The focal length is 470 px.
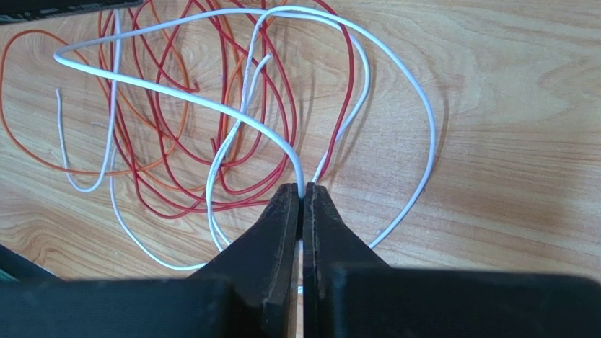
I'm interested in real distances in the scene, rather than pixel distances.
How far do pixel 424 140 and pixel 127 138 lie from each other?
7.25 inches

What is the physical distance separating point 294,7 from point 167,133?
107mm

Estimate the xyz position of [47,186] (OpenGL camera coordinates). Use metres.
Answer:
(-0.185, -0.012, -0.339)

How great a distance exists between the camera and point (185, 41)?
257 millimetres

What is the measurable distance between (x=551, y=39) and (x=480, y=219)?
72 millimetres

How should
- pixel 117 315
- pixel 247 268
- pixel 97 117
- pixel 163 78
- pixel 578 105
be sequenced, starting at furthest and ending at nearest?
pixel 97 117
pixel 163 78
pixel 578 105
pixel 247 268
pixel 117 315

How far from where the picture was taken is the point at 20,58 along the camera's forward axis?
1.140ft

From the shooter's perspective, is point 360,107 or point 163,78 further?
point 163,78

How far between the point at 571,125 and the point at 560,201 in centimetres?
2.8

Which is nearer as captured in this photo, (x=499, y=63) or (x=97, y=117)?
(x=499, y=63)

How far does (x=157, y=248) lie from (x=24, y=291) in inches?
10.20

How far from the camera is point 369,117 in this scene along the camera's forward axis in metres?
0.20

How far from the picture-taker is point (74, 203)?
0.32 metres

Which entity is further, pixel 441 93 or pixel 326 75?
pixel 326 75

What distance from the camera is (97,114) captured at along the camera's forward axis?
0.30 meters

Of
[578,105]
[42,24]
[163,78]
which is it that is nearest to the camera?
[578,105]

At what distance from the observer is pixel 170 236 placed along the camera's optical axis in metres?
0.28

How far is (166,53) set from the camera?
0.853ft

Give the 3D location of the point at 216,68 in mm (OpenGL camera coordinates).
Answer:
(-45, 54, -247)

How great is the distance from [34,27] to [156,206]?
6.99 inches

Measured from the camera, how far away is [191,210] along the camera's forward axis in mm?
261

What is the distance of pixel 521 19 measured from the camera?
0.553 feet

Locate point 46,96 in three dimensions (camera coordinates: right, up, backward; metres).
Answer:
(-0.184, 0.053, -0.332)
